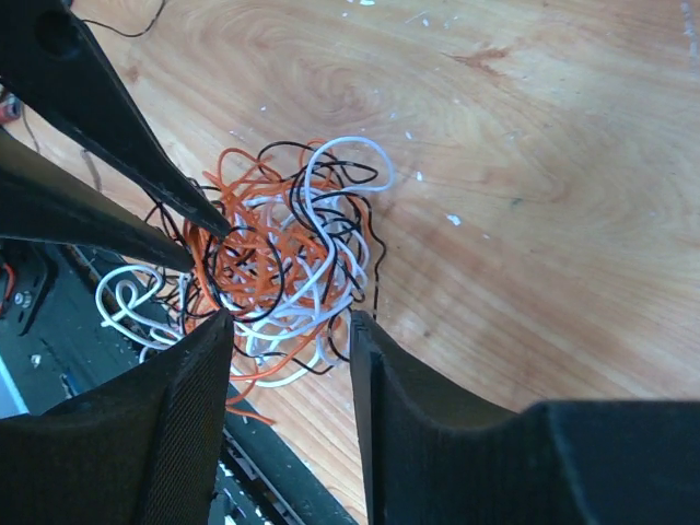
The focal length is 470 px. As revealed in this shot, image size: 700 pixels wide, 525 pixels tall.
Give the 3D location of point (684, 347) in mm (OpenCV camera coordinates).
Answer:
(110, 28, 164)

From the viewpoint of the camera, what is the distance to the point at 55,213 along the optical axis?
104 mm

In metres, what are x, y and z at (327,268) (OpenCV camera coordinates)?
(-0.011, 0.003, 0.216)

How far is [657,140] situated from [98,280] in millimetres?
347

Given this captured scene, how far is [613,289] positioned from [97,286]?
0.329m

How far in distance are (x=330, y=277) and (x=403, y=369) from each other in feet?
0.382

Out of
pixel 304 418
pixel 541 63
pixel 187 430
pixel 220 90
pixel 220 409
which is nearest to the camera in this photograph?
pixel 187 430

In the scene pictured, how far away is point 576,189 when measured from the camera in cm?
18.4

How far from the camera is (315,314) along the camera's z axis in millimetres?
215

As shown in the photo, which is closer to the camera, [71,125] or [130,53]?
[71,125]

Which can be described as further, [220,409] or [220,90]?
[220,90]

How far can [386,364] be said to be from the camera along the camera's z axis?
96 millimetres

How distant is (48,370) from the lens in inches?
13.62

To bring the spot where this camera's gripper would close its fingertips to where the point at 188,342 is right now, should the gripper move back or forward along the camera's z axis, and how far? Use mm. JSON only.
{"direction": "back", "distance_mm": 40}

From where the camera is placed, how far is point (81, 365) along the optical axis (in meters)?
0.330

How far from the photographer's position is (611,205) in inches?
7.02

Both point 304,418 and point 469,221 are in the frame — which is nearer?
point 469,221

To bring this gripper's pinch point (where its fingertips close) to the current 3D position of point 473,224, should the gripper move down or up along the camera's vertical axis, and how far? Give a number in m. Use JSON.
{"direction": "up", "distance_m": 0.035}

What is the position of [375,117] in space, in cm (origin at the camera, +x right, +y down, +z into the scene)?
(1.2, -7.1, 23.2)

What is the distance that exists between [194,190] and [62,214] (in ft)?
0.121

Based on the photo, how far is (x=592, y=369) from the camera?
17.6cm

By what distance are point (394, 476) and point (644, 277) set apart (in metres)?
0.142

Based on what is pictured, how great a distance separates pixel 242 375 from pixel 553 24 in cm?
21.9

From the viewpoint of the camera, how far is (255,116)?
272mm

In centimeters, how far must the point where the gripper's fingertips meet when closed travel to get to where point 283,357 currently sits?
9.6

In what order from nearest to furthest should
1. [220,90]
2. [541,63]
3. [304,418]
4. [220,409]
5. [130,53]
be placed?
[220,409] < [541,63] < [304,418] < [220,90] < [130,53]

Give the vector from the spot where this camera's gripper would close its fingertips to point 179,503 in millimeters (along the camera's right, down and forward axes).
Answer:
(-12, 25, -66)
